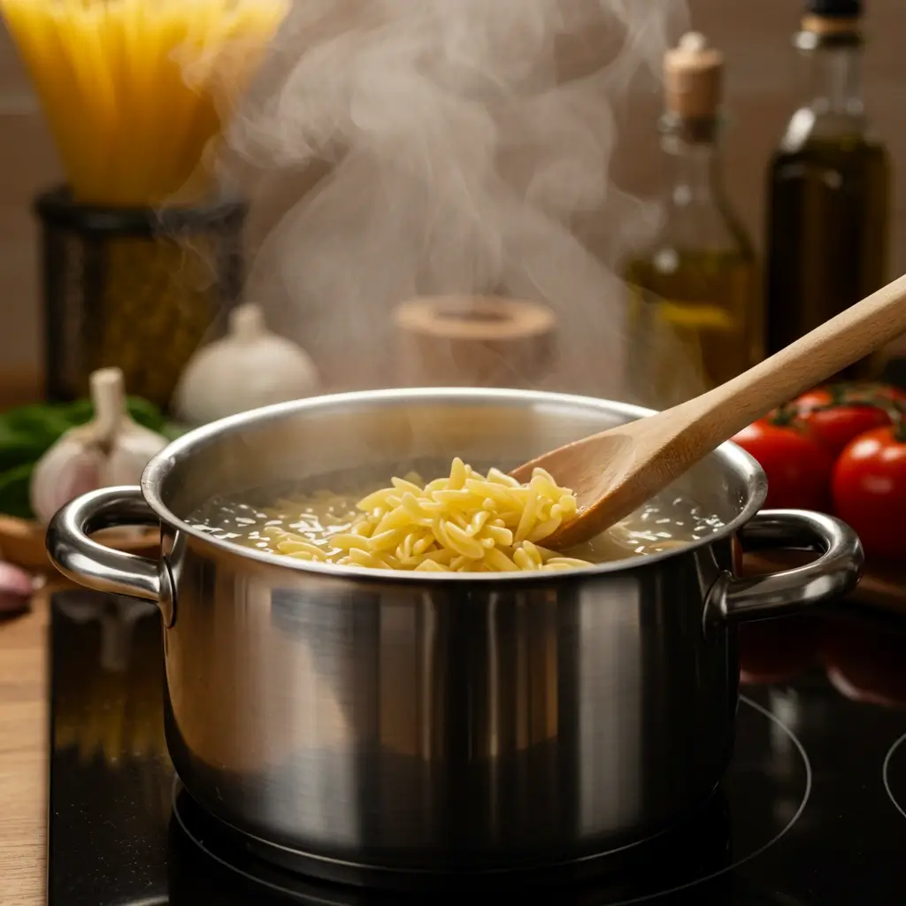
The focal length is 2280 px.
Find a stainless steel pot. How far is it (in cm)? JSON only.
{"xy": [444, 650], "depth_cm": 77.0}
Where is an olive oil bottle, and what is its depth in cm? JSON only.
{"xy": [691, 253], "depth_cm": 125.0}
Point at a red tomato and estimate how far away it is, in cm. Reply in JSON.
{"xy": [789, 464], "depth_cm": 110.8}
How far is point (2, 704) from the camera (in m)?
0.957
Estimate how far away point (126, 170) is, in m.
1.231
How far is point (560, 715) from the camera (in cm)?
78.1
